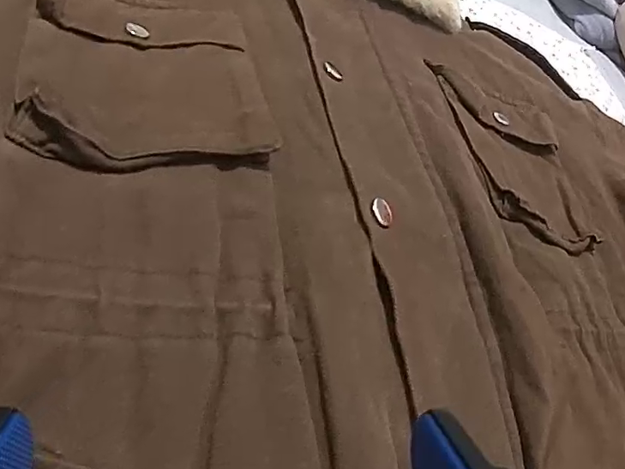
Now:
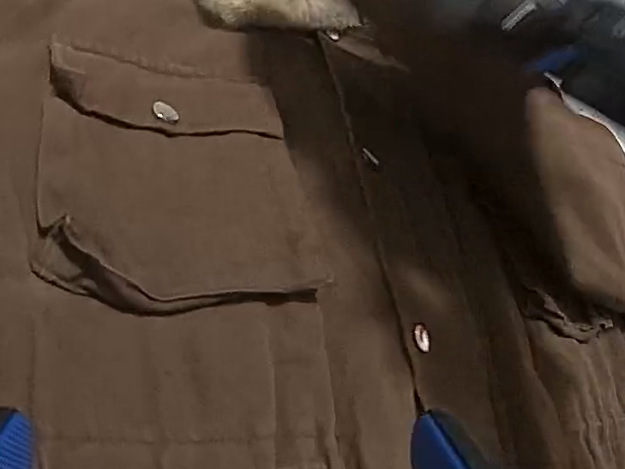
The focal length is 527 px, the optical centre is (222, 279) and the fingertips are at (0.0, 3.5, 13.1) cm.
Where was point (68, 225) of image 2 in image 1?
[37, 96]
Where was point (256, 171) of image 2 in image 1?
[217, 71]
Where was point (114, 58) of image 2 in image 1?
out of view
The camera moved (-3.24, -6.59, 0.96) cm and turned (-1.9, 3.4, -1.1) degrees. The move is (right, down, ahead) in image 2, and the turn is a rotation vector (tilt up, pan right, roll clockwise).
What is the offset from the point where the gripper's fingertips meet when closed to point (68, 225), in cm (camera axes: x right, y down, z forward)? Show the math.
Match in image 1: (37, 96)
Lens distortion: too large to triangulate
Depth by eye ≈ 18.7 cm
Right of the camera ≈ -5.7 cm
Down from the camera ≈ -2.0 cm
From the fingertips = (right, down, depth) - fingertips = (-5.7, -2.0, 18.7) - (0.0, 3.5, 13.1) = (-5.7, -5.5, 5.6) cm
Would the fingertips close on that exact spot? no
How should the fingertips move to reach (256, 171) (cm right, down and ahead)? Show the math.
Match in image 1: (217, 71)
Lens distortion: too large to triangulate
Depth by eye ≈ 24.3 cm
Right of the camera = (x - centre x) × depth / focal length = (256 - 222) × 24.3 / 527 = 1.6 cm
Down from the camera = (y - centre y) × depth / focal length = (171 - 279) × 24.3 / 527 = -5.0 cm
From the fingertips = (right, down, depth) - fingertips = (1.6, -5.0, 24.3) - (0.0, 3.5, 13.1) = (1.6, -8.5, 11.2) cm
Would the fingertips close on that exact spot? no
